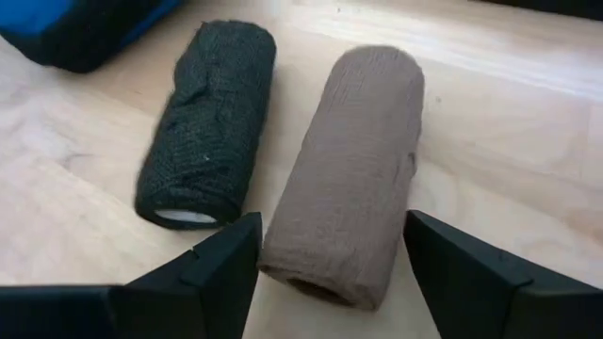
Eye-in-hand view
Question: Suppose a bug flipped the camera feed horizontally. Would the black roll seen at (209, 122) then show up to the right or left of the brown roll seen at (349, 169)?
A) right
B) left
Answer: A

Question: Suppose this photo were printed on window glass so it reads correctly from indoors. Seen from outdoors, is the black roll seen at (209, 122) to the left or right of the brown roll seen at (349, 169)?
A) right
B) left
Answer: A

